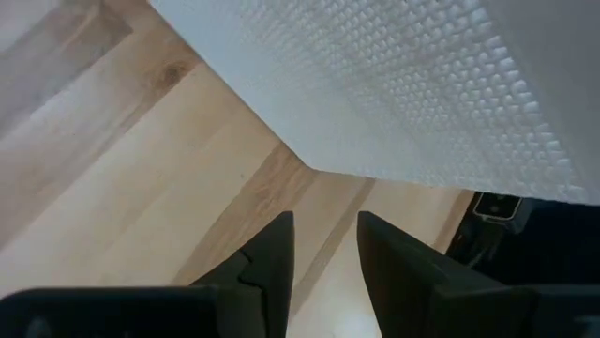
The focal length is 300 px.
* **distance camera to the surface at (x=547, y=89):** 0.079 metres
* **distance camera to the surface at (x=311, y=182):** 0.272 metres
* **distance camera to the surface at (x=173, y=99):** 0.219 metres
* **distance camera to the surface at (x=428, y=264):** 0.067 metres
